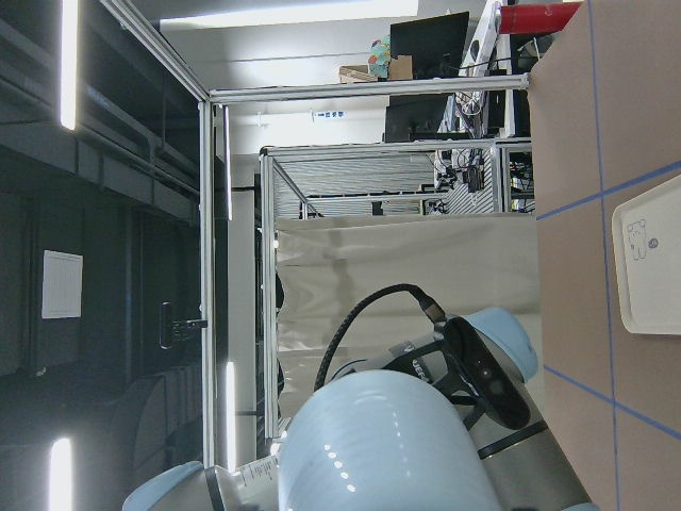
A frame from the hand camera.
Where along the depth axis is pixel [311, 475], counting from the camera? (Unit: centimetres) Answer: 26 cm.
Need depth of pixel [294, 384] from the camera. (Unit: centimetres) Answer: 197 cm.
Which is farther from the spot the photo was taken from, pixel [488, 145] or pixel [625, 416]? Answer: Pixel [488, 145].
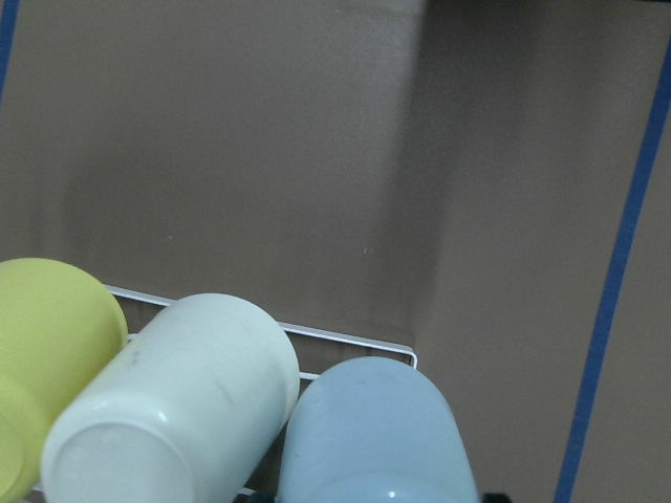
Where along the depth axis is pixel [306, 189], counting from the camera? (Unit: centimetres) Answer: 30 cm.
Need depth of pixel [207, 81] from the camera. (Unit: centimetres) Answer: 30 cm.
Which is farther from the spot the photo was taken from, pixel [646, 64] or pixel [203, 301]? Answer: Pixel [646, 64].
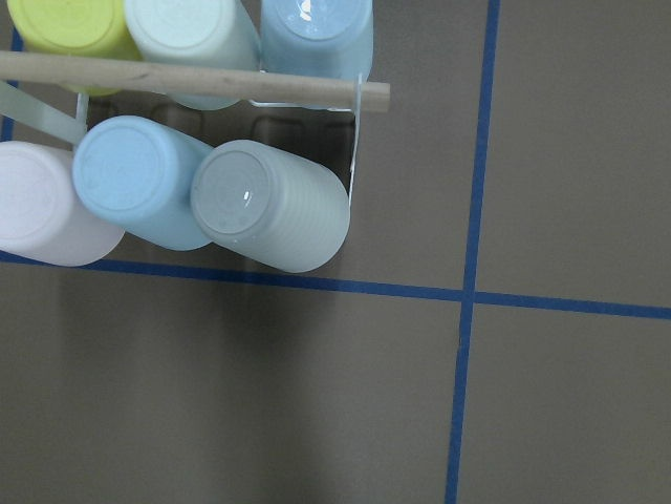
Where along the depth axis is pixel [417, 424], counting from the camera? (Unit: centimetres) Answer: 40 cm.
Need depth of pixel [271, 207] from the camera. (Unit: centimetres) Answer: 24 cm.
